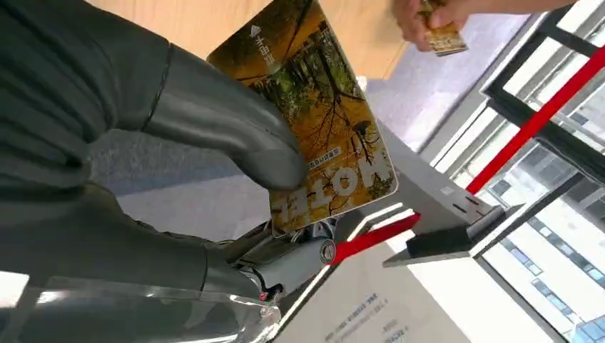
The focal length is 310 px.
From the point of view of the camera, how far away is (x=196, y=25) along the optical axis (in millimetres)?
274

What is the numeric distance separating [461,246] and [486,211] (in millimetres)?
226

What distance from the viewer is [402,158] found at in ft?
3.670

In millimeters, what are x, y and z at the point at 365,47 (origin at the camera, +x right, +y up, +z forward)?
(89, 180, 440)

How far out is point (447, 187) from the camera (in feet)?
3.518

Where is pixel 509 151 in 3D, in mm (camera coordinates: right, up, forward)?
(779, 83, 1160)

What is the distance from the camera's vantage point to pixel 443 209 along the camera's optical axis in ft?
3.261

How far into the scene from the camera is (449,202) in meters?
1.011

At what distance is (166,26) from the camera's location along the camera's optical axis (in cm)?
25.8

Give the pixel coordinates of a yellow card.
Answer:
(321, 118)

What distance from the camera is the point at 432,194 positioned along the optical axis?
3.340 feet

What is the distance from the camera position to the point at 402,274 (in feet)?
7.908

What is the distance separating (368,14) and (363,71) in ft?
0.290
